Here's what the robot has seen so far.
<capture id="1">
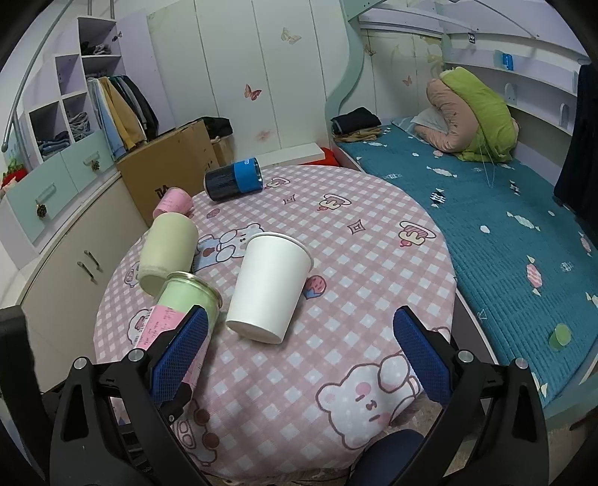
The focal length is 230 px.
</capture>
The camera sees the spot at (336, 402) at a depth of 151 millimeters.
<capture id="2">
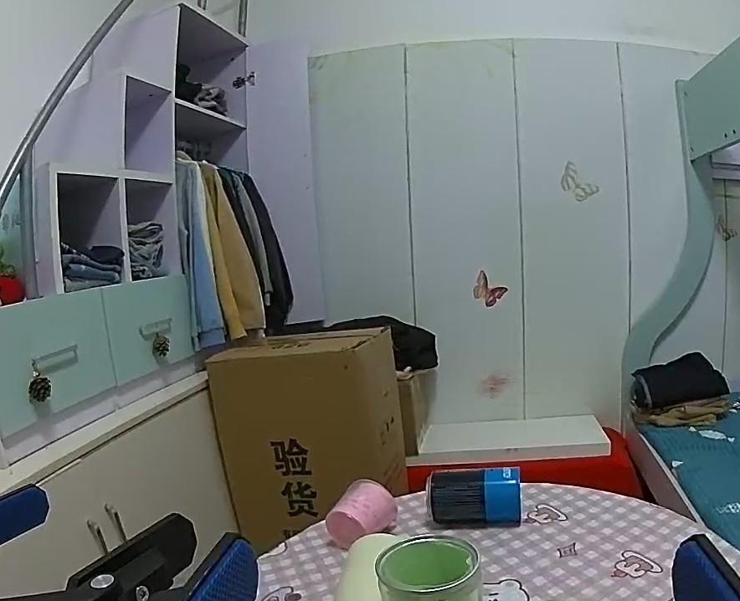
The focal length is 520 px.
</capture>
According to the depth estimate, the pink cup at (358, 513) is 550 millimeters from the camera.
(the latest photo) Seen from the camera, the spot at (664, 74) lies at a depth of 1614 millimeters.
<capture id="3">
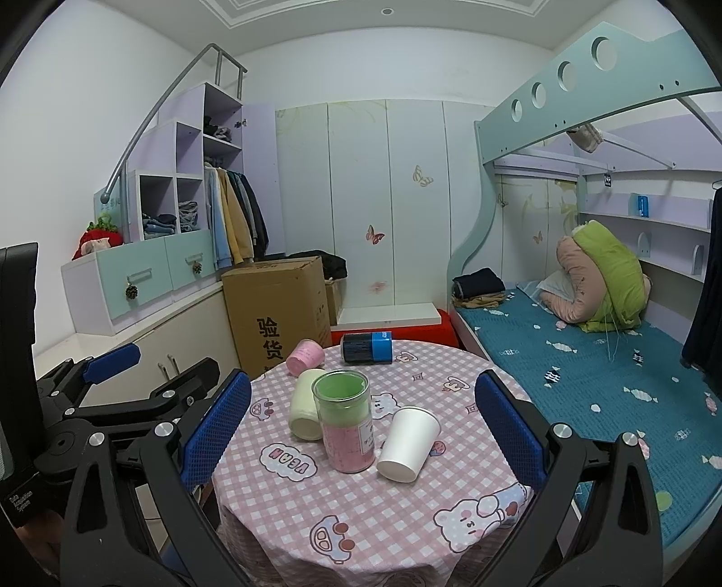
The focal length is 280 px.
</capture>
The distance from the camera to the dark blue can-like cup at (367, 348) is 595 millimeters.
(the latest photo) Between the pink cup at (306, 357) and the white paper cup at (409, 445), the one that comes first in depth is the white paper cup.
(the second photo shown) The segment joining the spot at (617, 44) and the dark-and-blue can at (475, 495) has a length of 1822 millimeters.
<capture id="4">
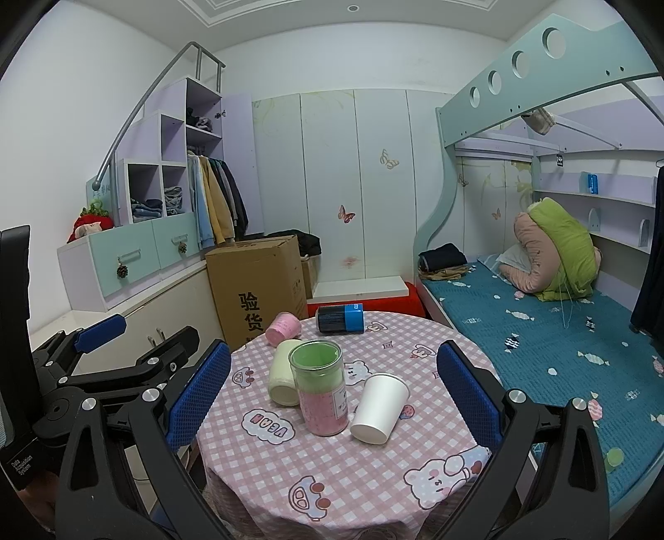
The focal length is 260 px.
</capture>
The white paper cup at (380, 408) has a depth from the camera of 299 millimeters.
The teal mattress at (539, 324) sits 901 millimeters from the camera.
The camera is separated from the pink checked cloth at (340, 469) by 258 millimeters.
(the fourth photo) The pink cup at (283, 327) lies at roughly 568 millimeters from the camera.
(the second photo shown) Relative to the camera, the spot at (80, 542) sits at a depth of 802 millimeters.
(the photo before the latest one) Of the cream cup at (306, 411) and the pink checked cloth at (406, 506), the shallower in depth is the pink checked cloth.
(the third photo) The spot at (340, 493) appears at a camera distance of 289 millimeters.
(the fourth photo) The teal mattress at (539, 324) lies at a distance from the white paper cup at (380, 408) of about 1108 millimeters.
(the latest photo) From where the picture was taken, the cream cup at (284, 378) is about 369 millimeters away.
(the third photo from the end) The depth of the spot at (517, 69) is 1750 millimeters.
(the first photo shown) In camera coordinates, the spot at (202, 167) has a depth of 1019 millimeters.
